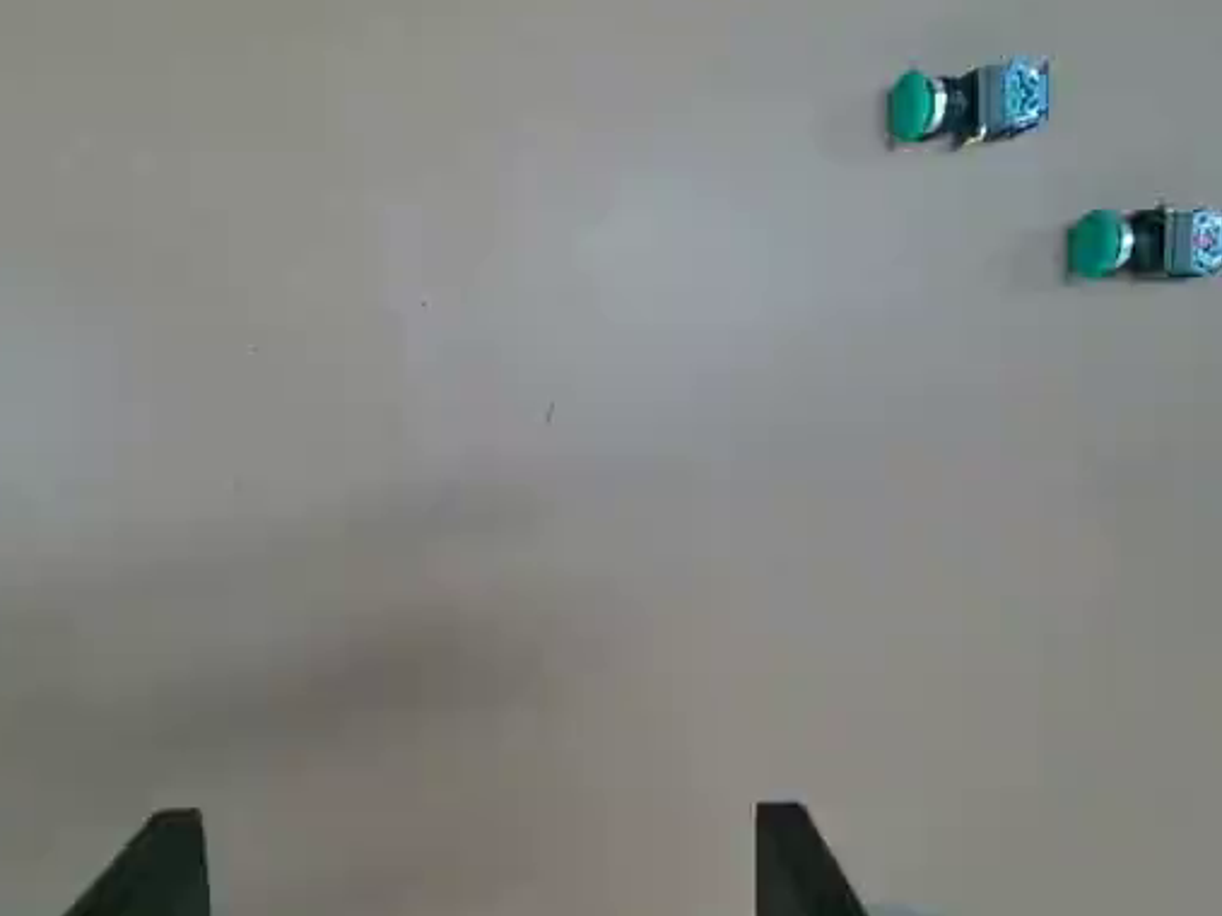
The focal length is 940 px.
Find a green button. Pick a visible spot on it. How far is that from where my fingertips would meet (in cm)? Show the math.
Where the fingertips would meet: at (489, 810), depth ≈ 15.6 cm
Green button: at (1102, 237), depth ≈ 52.7 cm
Ahead = object depth - fingertip depth = 52.7 - 15.6 = 37.1 cm
Right of the fingertips ≈ 32.8 cm
Down from the fingertips ≈ -19.5 cm
Total distance = sqrt(ahead^2 + right^2 + down^2) = sqrt(37.1^2 + 32.8^2 + (-19.5)^2) = 53.2 cm
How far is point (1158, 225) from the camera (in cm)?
52.7
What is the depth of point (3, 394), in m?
0.556
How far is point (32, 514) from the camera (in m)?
0.564
